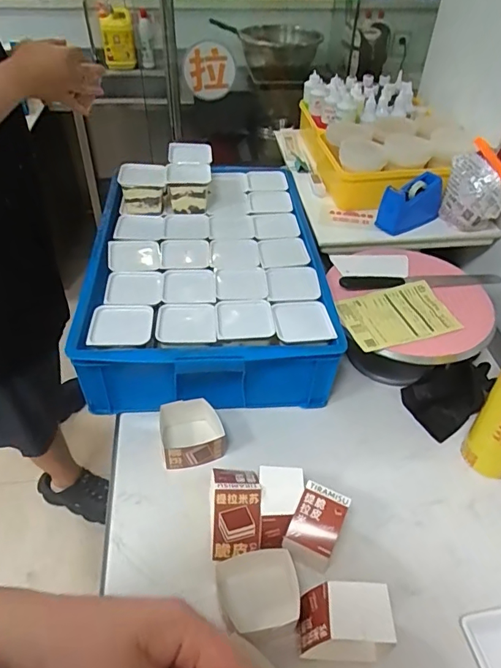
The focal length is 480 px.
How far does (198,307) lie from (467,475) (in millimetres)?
499

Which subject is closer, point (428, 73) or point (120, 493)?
point (120, 493)

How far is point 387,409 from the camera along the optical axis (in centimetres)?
83.8

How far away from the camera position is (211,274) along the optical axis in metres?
0.848

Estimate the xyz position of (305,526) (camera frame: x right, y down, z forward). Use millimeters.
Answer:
(70, 244, 602)

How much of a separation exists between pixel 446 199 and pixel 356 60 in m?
1.491

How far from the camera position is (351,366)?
0.895 m

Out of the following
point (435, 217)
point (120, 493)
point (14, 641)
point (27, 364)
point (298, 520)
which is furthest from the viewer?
point (27, 364)

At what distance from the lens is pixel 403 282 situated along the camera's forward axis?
85.2cm

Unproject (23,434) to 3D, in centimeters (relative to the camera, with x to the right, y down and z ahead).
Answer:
(-57.3, 25.3, 120.2)

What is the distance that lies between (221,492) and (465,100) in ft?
3.719

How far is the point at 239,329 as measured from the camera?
739 millimetres

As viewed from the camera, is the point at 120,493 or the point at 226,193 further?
the point at 226,193

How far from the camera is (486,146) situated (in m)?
0.895

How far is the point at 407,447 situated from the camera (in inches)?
30.94

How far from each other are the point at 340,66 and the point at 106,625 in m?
2.369

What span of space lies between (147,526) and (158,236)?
54.9 centimetres

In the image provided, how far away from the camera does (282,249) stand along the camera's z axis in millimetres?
911

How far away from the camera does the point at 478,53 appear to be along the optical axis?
1131 millimetres

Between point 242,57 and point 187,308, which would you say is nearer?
point 187,308

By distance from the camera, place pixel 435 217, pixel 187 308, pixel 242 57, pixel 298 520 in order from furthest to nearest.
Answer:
pixel 242 57, pixel 435 217, pixel 187 308, pixel 298 520

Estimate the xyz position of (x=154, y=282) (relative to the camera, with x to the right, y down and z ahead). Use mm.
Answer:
(-164, -87, 809)

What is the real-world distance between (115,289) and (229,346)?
0.231m
